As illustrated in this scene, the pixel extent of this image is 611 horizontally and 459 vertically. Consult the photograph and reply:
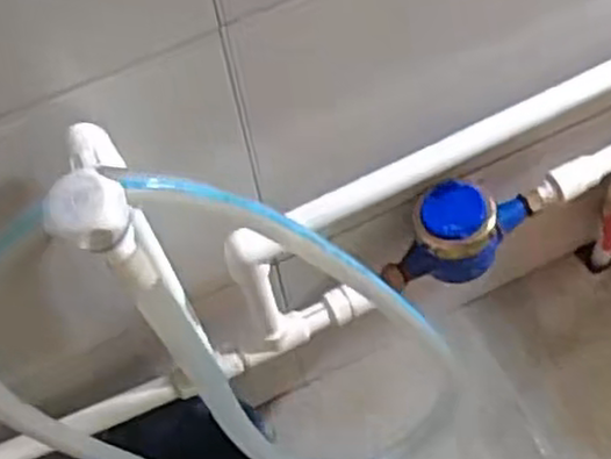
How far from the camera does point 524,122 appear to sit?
719 mm

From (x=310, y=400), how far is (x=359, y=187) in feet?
1.310

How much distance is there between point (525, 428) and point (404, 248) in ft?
1.010

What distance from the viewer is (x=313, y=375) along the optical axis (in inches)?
39.68

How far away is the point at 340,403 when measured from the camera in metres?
1.009

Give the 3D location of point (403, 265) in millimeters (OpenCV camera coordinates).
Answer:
(98, 36, 847)

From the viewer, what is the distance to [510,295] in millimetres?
1053

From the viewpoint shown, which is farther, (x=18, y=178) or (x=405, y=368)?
(x=405, y=368)

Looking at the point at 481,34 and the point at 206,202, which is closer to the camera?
the point at 206,202

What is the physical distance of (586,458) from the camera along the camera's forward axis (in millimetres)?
940

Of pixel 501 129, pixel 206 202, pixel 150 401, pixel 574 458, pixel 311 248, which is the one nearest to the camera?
pixel 206 202

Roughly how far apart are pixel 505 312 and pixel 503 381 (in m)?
0.093

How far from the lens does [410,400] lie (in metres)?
1.015

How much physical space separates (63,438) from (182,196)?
28.4cm

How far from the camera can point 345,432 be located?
0.999 metres

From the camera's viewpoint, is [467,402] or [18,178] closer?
[18,178]

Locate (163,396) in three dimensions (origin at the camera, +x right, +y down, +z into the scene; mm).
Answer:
(-134, 157, 794)

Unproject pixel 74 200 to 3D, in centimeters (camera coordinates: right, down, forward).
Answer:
(-12.4, -1.5, 46.2)

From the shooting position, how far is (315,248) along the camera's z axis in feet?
2.057

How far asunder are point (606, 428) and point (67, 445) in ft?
1.979

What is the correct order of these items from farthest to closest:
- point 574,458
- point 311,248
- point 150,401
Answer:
point 574,458 → point 150,401 → point 311,248

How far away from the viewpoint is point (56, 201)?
46.4 centimetres

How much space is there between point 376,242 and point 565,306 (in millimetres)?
337
